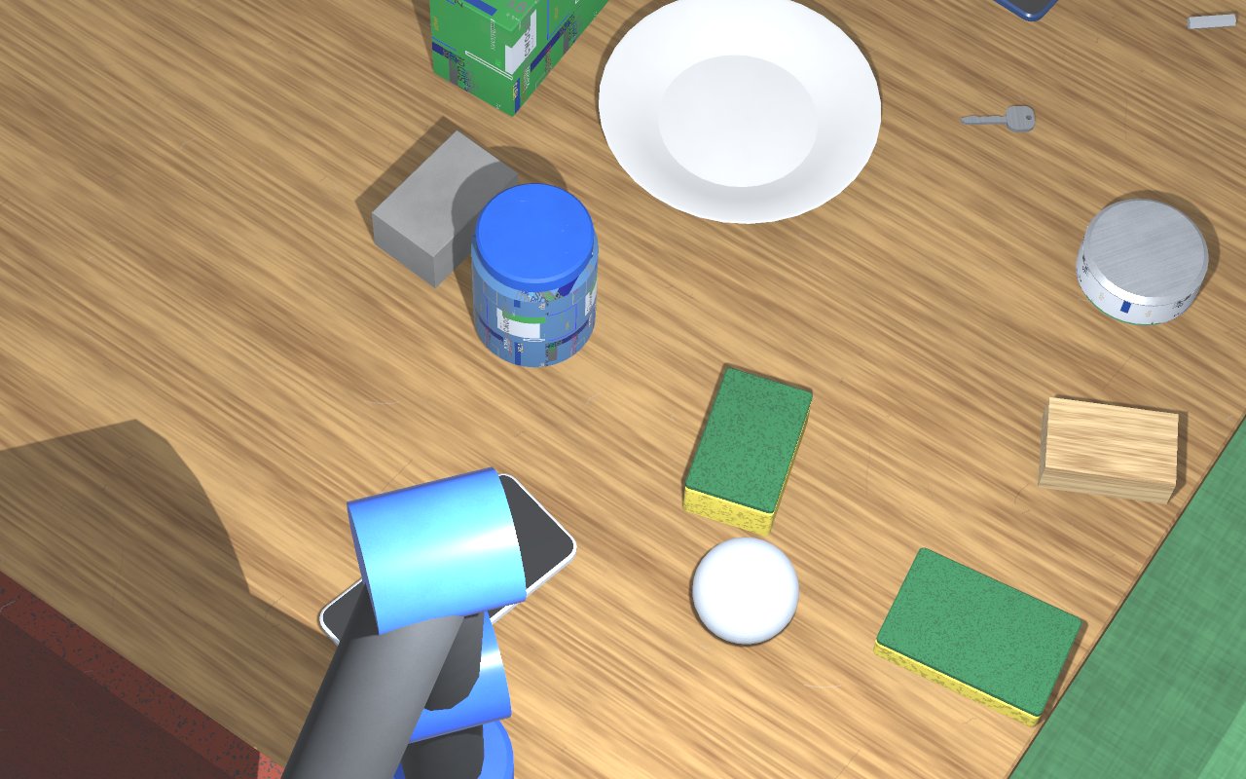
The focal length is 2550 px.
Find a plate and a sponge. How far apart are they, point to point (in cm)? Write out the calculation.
Plate: pixel (740, 108), depth ≈ 180.6 cm
Sponge: pixel (977, 636), depth ≈ 159.5 cm
Difference in the image plane ≈ 37.9 cm
Depth difference = 180.6 - 159.5 = 21.1 cm
Total distance = √(difference in the image plane² + depth difference²) = √(37.9² + 21.1²) = 43.4 cm
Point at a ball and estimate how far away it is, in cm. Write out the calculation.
Pixel: (746, 590)
Edge pixels: (745, 537), (745, 643)
Span in the image = 643 - 537 = 106 px
True span ≈ 6.5 cm
Depth = focal length × true span / span in the image = 2550 × 6.5 / 106 = 156.4 cm
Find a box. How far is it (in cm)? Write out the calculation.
Pixel: (440, 207)
Edge pixels: (399, 262), (482, 148)
Span in the image = √((482 - 399)² + (262 - 148)²) = 141 px
True span ≈ 9.6 cm
Depth = focal length × true span / span in the image = 2550 × 9.6 / 141 = 173.6 cm
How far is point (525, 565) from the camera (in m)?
1.63
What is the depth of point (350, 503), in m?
1.19
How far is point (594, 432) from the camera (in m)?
1.68
